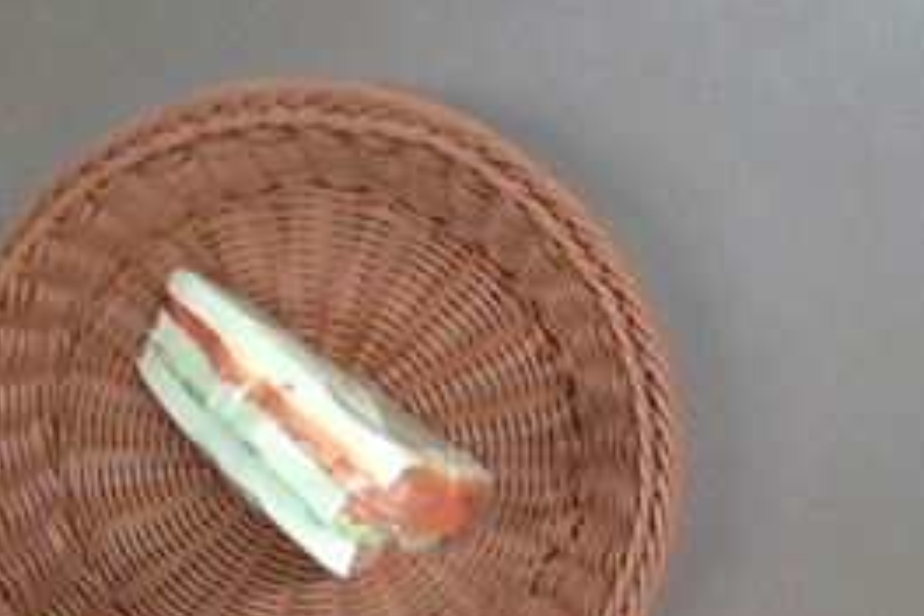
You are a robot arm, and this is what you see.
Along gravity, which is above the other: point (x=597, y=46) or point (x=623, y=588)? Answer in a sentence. It's point (x=623, y=588).
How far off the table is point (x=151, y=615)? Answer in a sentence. Its height is 16 millimetres.
